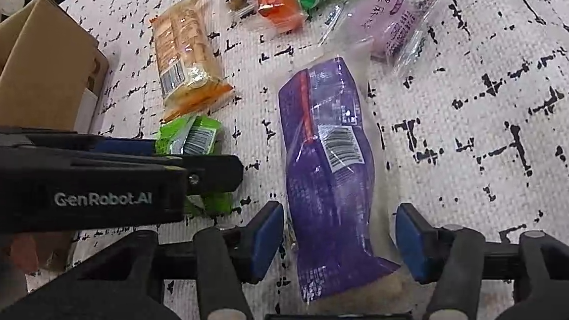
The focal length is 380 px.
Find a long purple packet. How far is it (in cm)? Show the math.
Location: (329, 161)
Edge pixels: (287, 187), (374, 167)
Size in the image = √((374 − 287)² + (187 − 167)²) = 89 px
Actual size ≈ 3.4 cm
Distance from the camera = focal length × actual size ÷ size in the image = 380 × 3.4 ÷ 89 = 14.5 cm
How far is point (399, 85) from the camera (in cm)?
19.4
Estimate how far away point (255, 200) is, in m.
0.190
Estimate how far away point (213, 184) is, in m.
0.166
